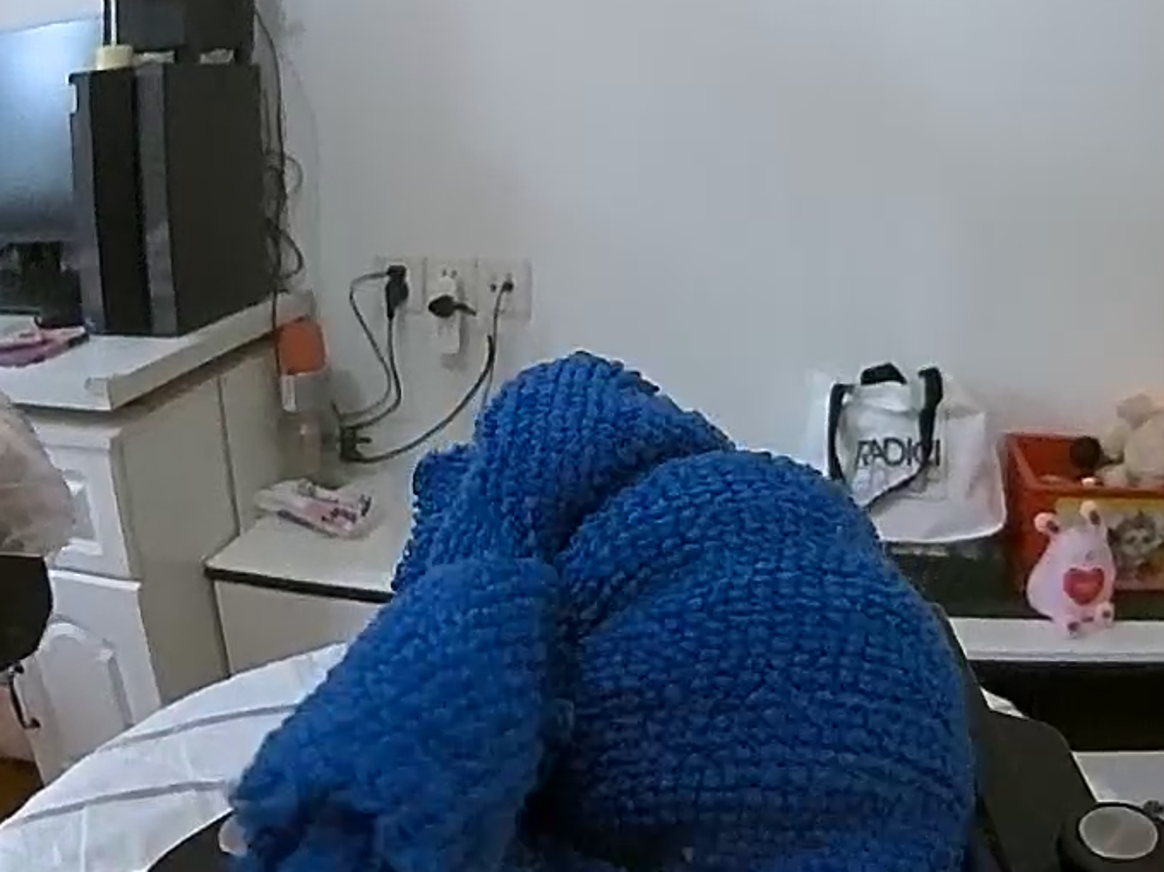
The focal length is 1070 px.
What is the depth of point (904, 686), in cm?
7.9
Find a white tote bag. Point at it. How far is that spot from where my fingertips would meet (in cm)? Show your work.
Where the fingertips would meet: pixel (687, 658), depth ≈ 12.9 cm
White tote bag: pixel (907, 441), depth ≈ 149.6 cm
Ahead = object depth − fingertip depth = 149.6 − 12.9 = 136.7 cm
Right of the fingertips ≈ 32.5 cm
Down from the fingertips ≈ 7.2 cm
Distance = √(ahead² + right² + down²) = √(136.7² + 32.5² + 7.2²) = 140.7 cm
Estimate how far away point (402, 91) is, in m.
1.580
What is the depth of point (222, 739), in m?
0.538
